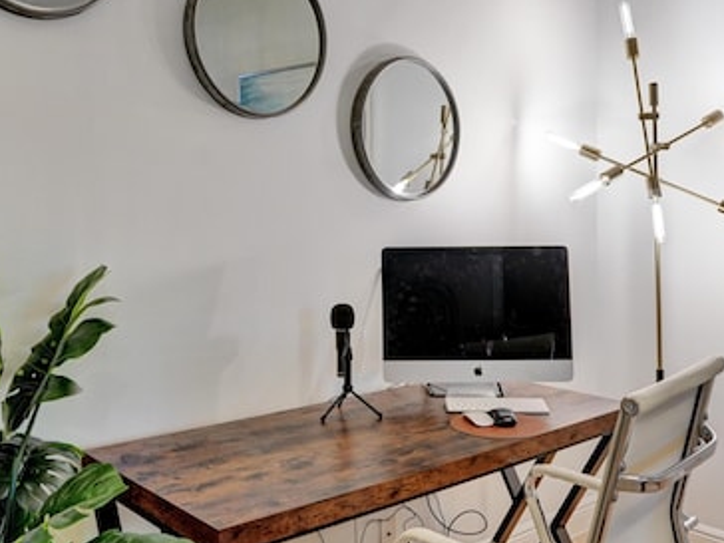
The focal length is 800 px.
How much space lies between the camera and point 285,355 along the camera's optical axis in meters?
2.29

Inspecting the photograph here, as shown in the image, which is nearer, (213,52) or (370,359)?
(213,52)

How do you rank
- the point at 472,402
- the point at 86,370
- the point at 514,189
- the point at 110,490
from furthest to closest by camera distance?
1. the point at 514,189
2. the point at 472,402
3. the point at 86,370
4. the point at 110,490

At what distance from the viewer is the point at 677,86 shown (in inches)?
122

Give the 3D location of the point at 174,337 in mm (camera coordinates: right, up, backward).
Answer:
(-481, -167, -2021)

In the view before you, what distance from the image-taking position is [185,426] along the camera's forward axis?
2054 millimetres

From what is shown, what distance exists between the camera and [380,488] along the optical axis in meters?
1.66

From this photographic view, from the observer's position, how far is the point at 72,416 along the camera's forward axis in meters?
1.82

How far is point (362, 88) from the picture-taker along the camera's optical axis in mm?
2417

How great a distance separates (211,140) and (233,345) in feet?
1.81

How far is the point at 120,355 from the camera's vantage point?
6.27 ft

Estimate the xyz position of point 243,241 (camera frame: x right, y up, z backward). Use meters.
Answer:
(-0.32, 0.08, -2.17)

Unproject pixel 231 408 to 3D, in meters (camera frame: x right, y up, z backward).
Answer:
(-0.36, -0.37, -2.16)

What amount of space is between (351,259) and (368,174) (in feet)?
0.88

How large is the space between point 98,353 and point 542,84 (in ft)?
6.51

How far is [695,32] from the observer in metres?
3.02

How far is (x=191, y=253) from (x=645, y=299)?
1.94 meters

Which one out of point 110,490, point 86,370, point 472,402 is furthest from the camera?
point 472,402

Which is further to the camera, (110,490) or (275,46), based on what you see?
(275,46)

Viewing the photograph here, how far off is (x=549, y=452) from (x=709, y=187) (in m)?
1.43

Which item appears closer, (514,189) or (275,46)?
(275,46)

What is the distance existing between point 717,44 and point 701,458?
188cm

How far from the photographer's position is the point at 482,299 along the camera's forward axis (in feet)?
7.84
